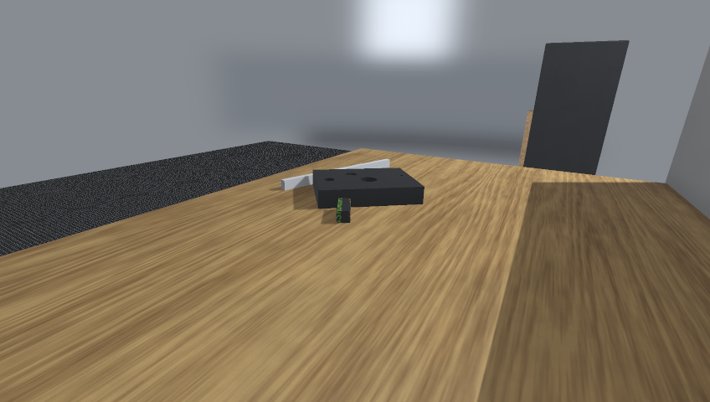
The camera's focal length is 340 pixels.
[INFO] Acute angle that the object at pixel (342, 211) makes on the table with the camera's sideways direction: 90 degrees
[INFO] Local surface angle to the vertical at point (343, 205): 90 degrees
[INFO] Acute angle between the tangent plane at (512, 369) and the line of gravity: 90 degrees
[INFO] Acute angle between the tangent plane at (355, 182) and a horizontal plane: 0 degrees
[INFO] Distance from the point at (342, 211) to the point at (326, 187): 8 centimetres
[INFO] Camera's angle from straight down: 71 degrees
